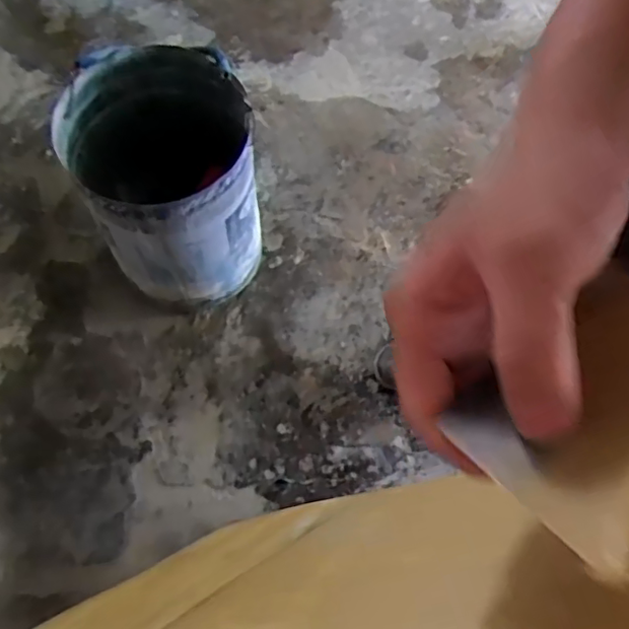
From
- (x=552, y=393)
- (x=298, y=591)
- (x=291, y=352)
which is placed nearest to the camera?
(x=552, y=393)

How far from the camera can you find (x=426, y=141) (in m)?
1.21

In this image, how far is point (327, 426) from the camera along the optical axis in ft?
3.32

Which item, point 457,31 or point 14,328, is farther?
point 457,31

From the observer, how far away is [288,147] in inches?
43.58

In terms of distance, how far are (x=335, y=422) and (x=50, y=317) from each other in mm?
509

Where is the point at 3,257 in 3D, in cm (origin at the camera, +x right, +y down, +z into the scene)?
(-56.1, -10.3, 110.0)

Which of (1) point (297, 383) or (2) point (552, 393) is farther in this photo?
(1) point (297, 383)

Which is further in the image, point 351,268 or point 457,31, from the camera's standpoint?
point 457,31

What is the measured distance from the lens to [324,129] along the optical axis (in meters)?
1.12

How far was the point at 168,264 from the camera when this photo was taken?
2.909ft

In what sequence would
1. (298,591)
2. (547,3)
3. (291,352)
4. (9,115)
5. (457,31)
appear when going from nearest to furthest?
(298,591) → (291,352) → (9,115) → (457,31) → (547,3)

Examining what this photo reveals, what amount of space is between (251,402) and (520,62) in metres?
0.97

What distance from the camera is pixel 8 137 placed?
1180mm

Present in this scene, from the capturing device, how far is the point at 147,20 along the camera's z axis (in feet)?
4.00

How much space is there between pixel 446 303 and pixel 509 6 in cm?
146.8

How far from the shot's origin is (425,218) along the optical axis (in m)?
1.18

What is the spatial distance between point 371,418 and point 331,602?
29.86 inches

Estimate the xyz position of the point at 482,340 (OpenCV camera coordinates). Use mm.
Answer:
(61, 9, 223)

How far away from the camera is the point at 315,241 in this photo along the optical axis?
1.11 m

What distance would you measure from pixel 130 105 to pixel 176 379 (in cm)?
43.4

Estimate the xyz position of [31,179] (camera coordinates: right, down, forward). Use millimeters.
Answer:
(-542, -260, 1169)

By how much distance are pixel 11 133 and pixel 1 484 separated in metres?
0.68
